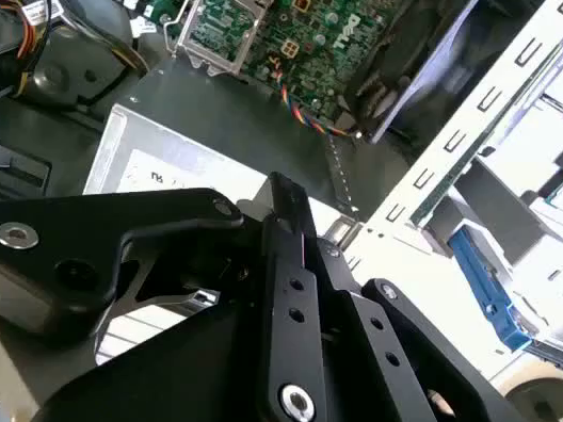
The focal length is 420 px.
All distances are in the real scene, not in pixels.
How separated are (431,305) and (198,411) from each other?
1.526ft

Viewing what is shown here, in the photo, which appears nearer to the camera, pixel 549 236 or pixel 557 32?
pixel 557 32

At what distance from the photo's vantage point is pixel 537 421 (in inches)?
78.76

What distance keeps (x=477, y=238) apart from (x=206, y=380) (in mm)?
362

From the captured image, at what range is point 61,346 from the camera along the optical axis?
0.067m

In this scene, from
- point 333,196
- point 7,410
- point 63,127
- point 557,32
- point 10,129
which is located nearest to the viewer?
point 7,410

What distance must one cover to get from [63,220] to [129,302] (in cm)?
2.3

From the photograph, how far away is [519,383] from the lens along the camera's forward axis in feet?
6.222

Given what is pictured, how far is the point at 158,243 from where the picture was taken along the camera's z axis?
0.091 metres

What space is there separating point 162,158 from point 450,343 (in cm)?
16.1

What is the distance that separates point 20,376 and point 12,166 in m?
0.199

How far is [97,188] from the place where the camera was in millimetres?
222

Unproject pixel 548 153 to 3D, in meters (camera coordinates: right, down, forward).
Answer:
(0.236, -0.051, 0.380)

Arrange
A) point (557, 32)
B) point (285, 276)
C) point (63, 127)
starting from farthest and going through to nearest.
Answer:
1. point (63, 127)
2. point (557, 32)
3. point (285, 276)

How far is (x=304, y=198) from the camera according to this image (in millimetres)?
147

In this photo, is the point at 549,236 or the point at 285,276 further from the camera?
the point at 549,236

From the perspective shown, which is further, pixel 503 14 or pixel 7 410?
pixel 503 14

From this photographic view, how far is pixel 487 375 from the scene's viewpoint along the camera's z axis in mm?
551

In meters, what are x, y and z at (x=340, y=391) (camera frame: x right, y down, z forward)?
(0.011, 0.034, 0.079)

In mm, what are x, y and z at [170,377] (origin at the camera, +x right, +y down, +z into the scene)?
(-17, 26, 65)

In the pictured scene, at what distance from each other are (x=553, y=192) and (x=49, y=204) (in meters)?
0.428

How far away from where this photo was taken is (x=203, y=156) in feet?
0.702

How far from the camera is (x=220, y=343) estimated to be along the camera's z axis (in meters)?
0.077
